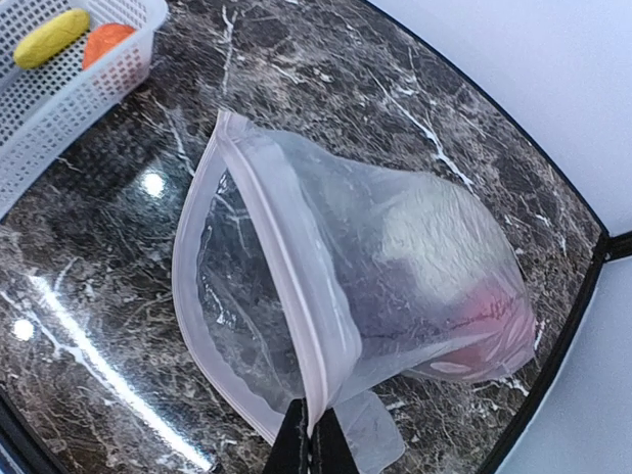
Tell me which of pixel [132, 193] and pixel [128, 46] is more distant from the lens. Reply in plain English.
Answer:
Between pixel [132, 193] and pixel [128, 46], the greater distance from the camera belongs to pixel [132, 193].
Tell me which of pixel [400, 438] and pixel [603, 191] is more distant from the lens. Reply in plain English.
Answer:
Between pixel [400, 438] and pixel [603, 191], the greater distance from the camera belongs to pixel [603, 191].
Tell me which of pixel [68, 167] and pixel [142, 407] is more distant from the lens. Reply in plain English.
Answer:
Between pixel [68, 167] and pixel [142, 407], the greater distance from the camera belongs to pixel [68, 167].
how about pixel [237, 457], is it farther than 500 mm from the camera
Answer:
No.
